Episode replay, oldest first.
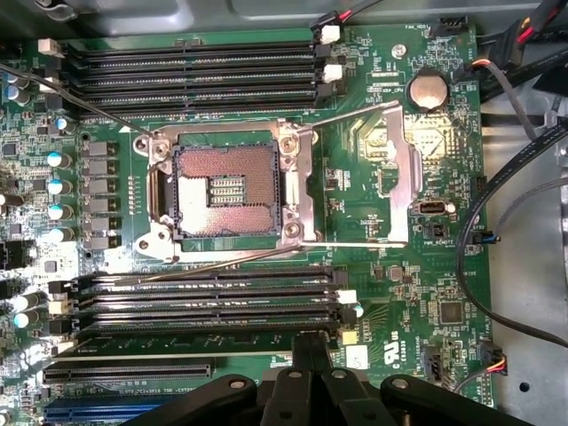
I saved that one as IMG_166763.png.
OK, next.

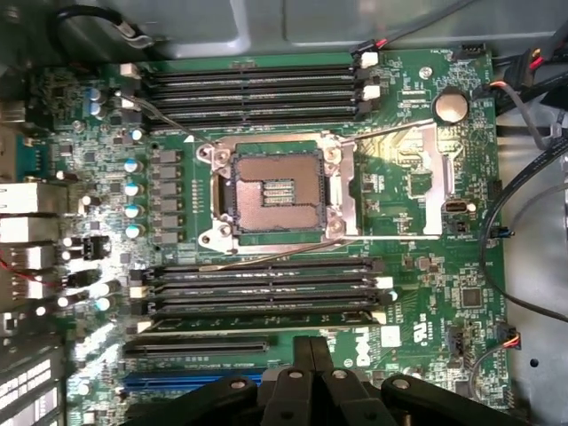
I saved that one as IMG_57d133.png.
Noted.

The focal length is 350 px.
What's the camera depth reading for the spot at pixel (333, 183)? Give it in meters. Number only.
0.219

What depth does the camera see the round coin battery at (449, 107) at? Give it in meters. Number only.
0.222

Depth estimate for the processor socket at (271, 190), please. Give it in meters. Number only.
0.225

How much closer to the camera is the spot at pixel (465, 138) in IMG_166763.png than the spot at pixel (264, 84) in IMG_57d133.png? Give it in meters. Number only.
0.031

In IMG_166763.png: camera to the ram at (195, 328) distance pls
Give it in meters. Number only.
0.193

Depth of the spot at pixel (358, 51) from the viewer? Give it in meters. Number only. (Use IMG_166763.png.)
0.196

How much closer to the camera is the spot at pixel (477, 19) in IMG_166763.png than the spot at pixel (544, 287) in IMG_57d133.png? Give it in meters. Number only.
0.044

